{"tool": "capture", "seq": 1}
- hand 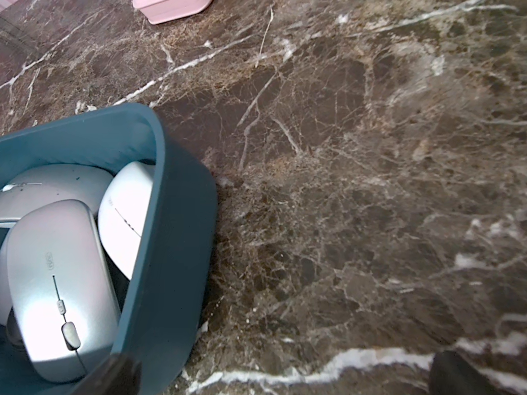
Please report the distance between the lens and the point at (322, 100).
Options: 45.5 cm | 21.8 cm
21.8 cm
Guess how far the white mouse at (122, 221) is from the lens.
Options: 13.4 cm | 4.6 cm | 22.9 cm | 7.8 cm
22.9 cm
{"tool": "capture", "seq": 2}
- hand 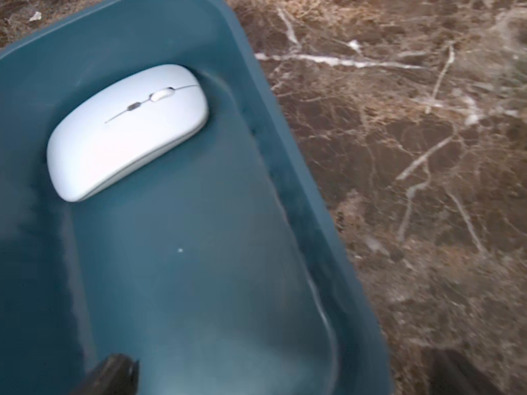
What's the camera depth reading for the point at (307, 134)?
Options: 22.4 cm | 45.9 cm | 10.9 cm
22.4 cm
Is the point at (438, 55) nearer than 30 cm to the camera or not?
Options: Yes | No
Yes
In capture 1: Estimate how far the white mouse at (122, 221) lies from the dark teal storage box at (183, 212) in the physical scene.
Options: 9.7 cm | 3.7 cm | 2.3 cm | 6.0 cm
6.0 cm
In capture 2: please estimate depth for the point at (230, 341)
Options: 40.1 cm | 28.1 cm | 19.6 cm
19.6 cm
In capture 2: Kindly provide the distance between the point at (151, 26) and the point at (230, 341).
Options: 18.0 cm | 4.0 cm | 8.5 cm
18.0 cm
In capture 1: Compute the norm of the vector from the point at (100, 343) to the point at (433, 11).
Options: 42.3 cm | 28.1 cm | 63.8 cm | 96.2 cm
28.1 cm
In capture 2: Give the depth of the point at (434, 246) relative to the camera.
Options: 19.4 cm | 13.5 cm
19.4 cm
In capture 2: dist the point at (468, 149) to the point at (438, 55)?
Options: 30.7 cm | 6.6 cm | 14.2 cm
6.6 cm
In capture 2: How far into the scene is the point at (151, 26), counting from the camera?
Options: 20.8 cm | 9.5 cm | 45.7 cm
20.8 cm
